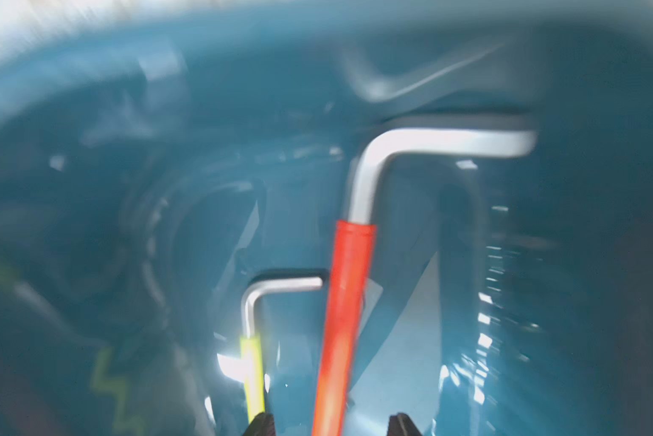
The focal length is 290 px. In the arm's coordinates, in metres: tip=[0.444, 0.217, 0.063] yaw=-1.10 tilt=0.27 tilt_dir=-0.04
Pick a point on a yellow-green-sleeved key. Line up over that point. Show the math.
Yellow-green-sleeved key: pixel (254, 367)
Going straight down, the gripper lands at: (327, 375)
Error right in the image ≈ -0.030 m
Error up in the image ≈ 0.000 m
Image right, in the arm's axes = (cos(yaw), sin(yaw)) = (cos(-1.10), sin(-1.10)) = (0.454, -0.891)
Image up, in the arm's axes = (-sin(yaw), cos(yaw)) = (0.891, 0.454)
Move = error right × image right + error up × image up = -0.030 × (0.454, -0.891) + 0.000 × (0.891, 0.454) = (-0.014, 0.027) m
New position = tip + move = (0.444, 0.217) + (-0.014, 0.027) = (0.430, 0.244) m
Distance to move = √((-0.014)² + 0.027²) = 0.030 m
Already lined up (within 0.02 m)? 0.030 ≥ 0.02, so no
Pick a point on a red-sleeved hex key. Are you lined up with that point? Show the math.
Red-sleeved hex key: pixel (343, 329)
Going straight down, the gripper lands at: (327, 375)
Error right in the image ≈ 0.006 m
Error up in the image ≈ 0.019 m
Image right, in the arm's axes = (cos(yaw), sin(yaw)) = (cos(-1.10), sin(-1.10)) = (0.454, -0.891)
Image up, in the arm's axes = (-sin(yaw), cos(yaw)) = (0.891, 0.454)
Move = error right × image right + error up × image up = 0.006 × (0.454, -0.891) + 0.019 × (0.891, 0.454) = (0.020, 0.003) m
New position = tip + move = (0.444, 0.217) + (0.020, 0.003) = (0.464, 0.220) m
Distance to move = √(0.020² + 0.003²) = 0.02022 m
Lined up (within 0.02 m)? 0.02022 ≥ 0.02, so no
